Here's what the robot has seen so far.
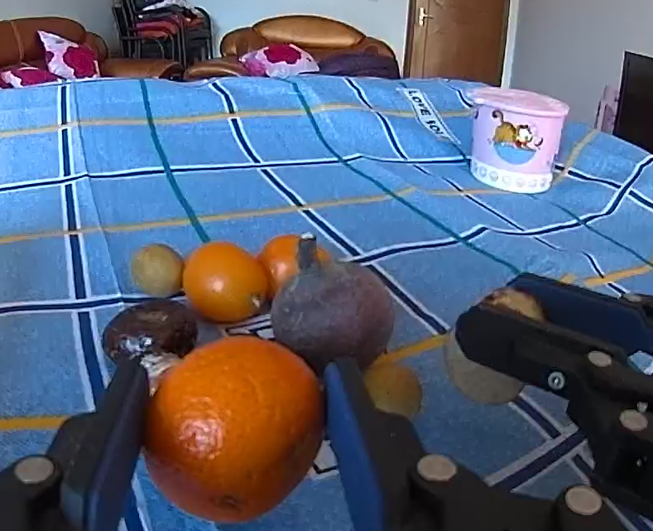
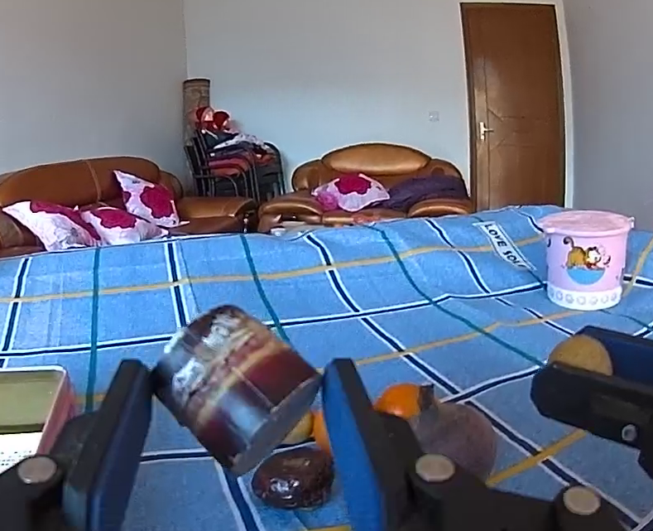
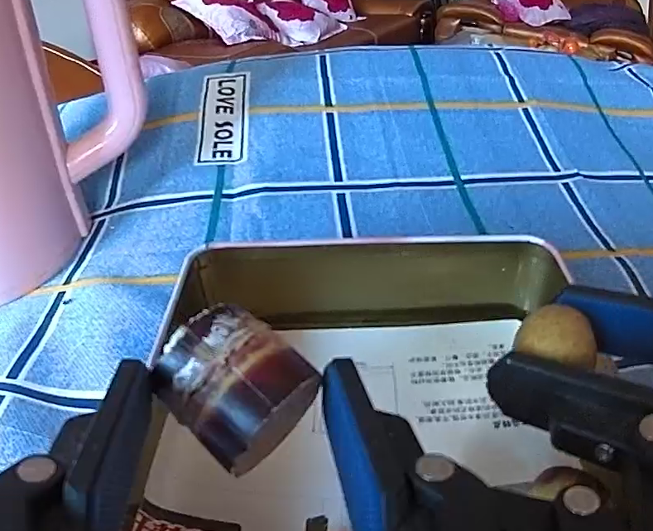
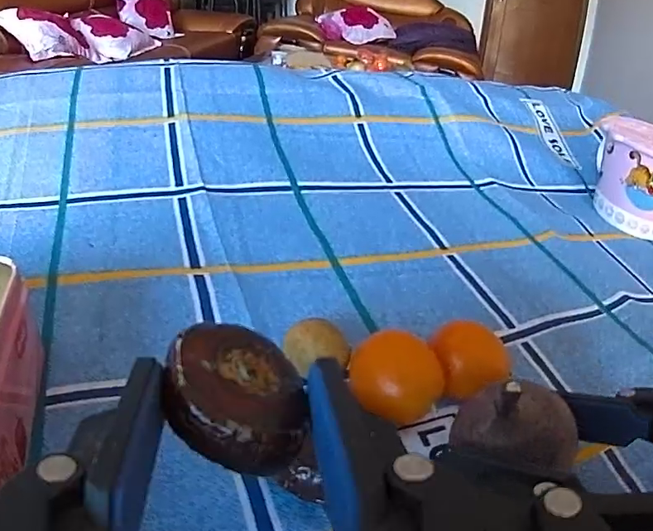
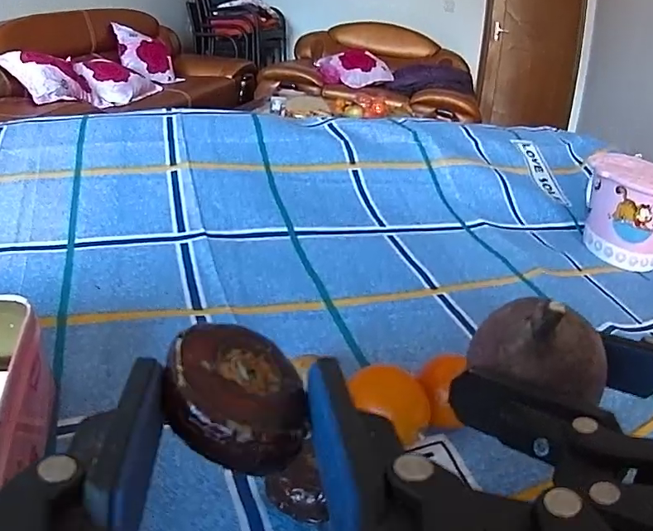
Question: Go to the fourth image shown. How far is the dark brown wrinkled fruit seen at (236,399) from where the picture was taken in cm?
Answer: 10.9

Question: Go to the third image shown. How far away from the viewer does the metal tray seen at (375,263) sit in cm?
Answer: 20.6

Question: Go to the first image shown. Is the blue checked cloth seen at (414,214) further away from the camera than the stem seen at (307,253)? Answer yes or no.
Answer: yes

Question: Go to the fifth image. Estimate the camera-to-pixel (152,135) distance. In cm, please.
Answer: 40.2

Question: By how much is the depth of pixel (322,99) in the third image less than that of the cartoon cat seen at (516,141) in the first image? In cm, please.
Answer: 6.7

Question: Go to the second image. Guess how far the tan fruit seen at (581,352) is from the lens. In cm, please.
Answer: 15.5

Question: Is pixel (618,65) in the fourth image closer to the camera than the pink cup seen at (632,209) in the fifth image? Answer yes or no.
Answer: no

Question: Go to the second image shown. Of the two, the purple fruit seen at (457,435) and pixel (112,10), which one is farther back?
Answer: pixel (112,10)

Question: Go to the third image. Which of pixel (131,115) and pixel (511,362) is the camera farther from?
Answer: pixel (131,115)

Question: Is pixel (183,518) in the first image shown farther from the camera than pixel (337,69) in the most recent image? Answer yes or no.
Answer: no

